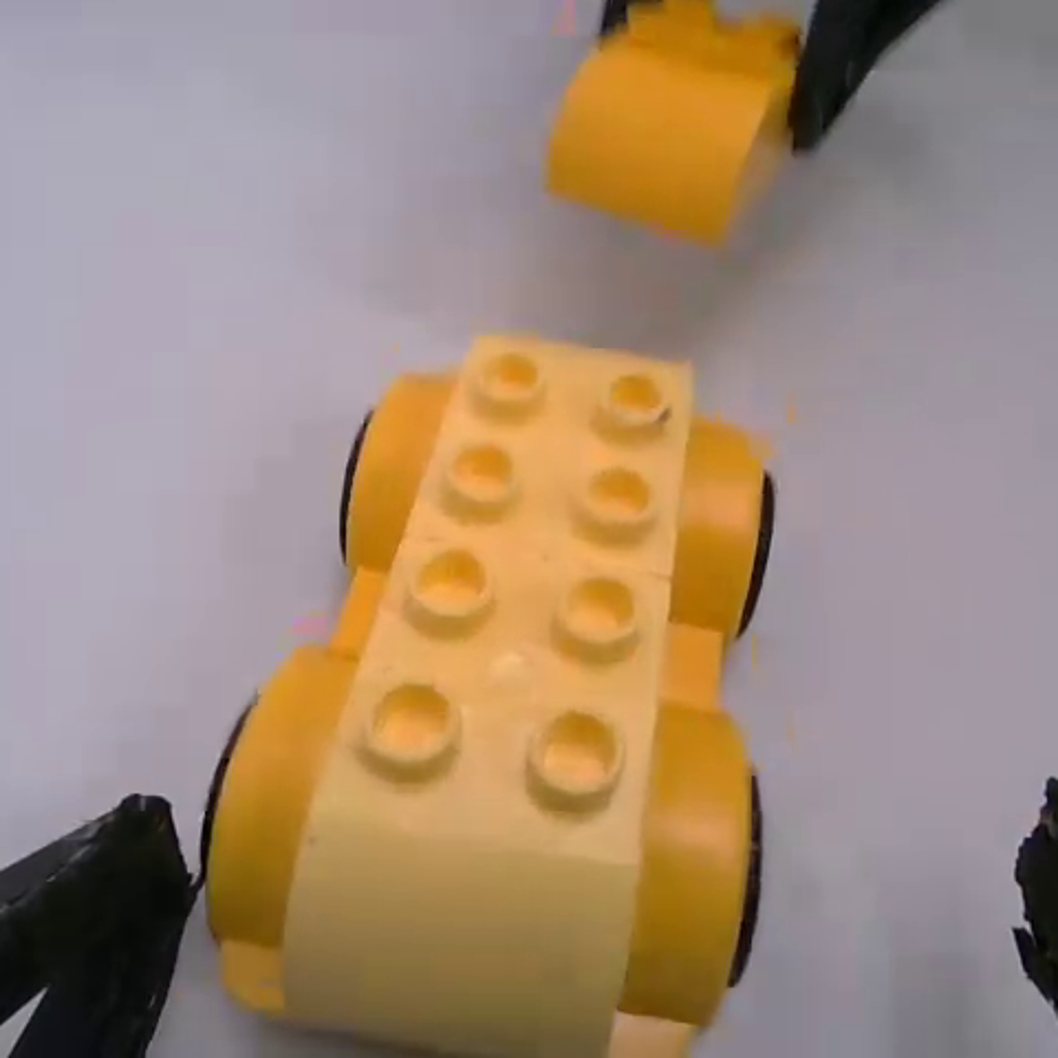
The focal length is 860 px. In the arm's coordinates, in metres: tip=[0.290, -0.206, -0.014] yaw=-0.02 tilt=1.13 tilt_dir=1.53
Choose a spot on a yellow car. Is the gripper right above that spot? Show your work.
Yellow car: pixel (512, 664)
Spot straight below the gripper: (598, 849)
Error right in the image ≈ -0.009 m
Error up in the image ≈ 0.016 m
Image right, in the arm's axes = (cos(yaw), sin(yaw)) = (cos(-0.02), sin(-0.02)) = (1.000, -0.020)
Image up, in the arm's axes = (-sin(yaw), cos(yaw)) = (0.020, 1.000)
Move = error right × image right + error up × image up = -0.009 × (1.000, -0.020) + 0.016 × (0.020, 1.000) = (-0.009, 0.016) m
New position = tip + move = (0.290, -0.206) + (-0.009, 0.016) = (0.281, -0.190) m
Length of the move = √((-0.009)² + 0.016²) = 0.018 m
Lined up (within 0.02 m)? 0.018 < 0.02, so yes
